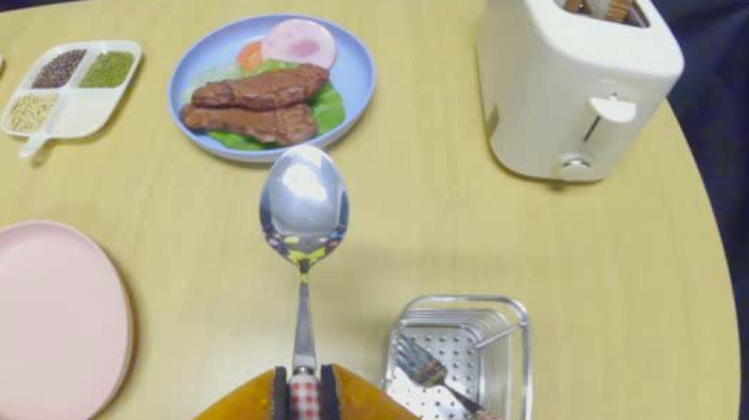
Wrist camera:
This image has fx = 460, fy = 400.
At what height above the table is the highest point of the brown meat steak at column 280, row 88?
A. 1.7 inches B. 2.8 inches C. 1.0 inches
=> A. 1.7 inches
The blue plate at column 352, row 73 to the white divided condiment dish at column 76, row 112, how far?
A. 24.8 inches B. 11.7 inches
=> B. 11.7 inches
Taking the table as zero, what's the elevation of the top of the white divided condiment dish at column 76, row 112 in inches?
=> 0.8 inches
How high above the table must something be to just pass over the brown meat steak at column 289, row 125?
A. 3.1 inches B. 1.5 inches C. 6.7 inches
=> B. 1.5 inches
